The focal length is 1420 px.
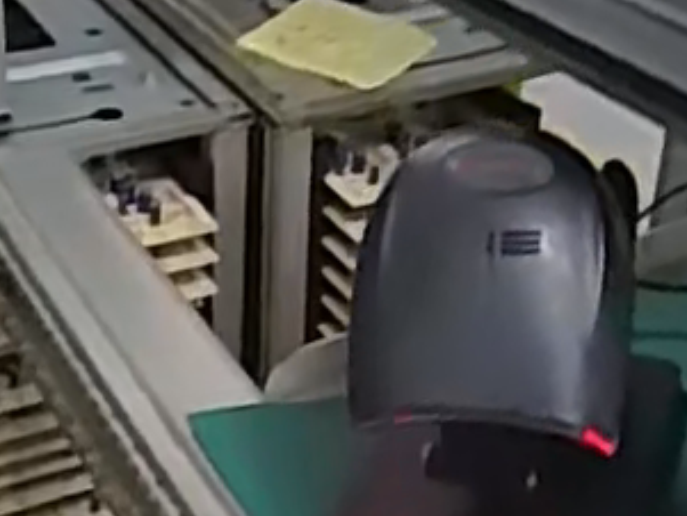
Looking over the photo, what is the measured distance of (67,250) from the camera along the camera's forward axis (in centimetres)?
58.1

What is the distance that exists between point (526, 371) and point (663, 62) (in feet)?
0.258

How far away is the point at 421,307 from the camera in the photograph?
0.354 metres

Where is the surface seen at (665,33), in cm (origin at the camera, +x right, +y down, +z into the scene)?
(7.4, -5.2, 33.4)

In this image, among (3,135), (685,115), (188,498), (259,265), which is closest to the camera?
(685,115)

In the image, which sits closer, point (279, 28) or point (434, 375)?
point (434, 375)

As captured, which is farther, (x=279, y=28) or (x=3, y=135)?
(x=279, y=28)

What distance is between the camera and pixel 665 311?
53.2cm

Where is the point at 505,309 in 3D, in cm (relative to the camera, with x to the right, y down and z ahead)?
(3.9, 1.2, 35.0)

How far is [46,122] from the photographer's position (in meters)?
0.758

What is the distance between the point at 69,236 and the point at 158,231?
0.170 meters

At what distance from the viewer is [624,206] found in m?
0.400

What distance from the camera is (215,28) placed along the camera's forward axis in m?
0.866

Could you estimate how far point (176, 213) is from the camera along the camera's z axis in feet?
2.506

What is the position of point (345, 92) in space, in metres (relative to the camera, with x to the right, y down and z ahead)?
(0.001, -0.093, 0.797)

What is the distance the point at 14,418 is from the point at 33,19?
0.268 meters

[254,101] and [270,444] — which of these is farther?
[254,101]

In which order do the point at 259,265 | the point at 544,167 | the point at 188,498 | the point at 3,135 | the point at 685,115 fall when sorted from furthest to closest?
the point at 259,265 → the point at 3,135 → the point at 188,498 → the point at 544,167 → the point at 685,115

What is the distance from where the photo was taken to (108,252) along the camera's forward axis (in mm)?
574

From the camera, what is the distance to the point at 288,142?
78.0 centimetres

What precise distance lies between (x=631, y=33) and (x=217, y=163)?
0.460 metres

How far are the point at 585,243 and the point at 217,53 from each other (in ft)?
1.721

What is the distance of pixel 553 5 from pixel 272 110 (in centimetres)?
43.2
